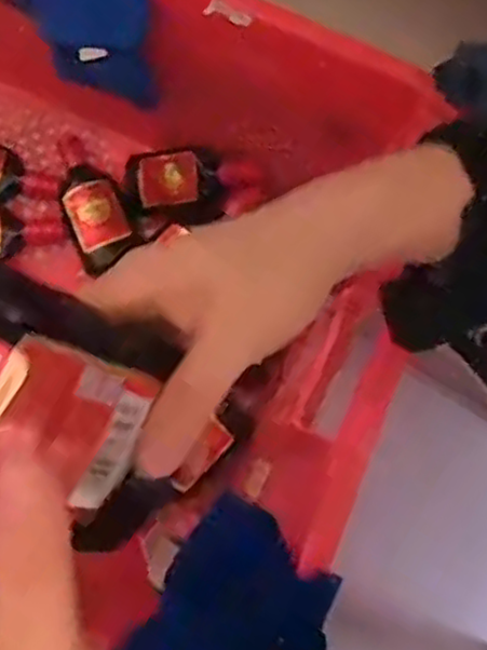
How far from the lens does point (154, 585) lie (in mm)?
472

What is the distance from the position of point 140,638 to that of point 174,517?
0.065 meters

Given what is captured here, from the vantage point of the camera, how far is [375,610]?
2.592 feet

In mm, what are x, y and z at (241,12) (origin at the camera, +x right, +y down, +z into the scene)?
(-1, -234, 541)

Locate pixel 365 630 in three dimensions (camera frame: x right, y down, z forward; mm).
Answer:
(116, 286, 794)

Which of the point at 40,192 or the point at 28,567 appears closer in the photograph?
the point at 28,567

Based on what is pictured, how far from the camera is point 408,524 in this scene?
766mm

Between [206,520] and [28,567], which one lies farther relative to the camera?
[206,520]

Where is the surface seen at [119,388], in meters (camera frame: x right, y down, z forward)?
(-0.041, 0.020, 0.257)

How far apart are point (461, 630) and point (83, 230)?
0.539m

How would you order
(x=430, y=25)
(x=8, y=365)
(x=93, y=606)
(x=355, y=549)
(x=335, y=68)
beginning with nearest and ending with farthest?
(x=8, y=365), (x=93, y=606), (x=335, y=68), (x=430, y=25), (x=355, y=549)

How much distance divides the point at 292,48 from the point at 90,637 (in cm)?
41.5

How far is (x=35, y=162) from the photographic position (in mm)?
844

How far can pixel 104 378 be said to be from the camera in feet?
0.822

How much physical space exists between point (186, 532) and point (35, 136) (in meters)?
0.551

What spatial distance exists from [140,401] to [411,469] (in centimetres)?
52.6

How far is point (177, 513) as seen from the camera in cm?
48.1

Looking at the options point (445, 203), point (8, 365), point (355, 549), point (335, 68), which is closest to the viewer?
point (8, 365)

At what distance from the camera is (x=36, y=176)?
82.8cm

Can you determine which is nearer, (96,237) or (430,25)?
(430,25)

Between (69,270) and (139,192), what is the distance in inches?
4.51

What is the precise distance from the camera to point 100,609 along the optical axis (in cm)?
46.6

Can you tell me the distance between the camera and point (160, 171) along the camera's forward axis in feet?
2.638
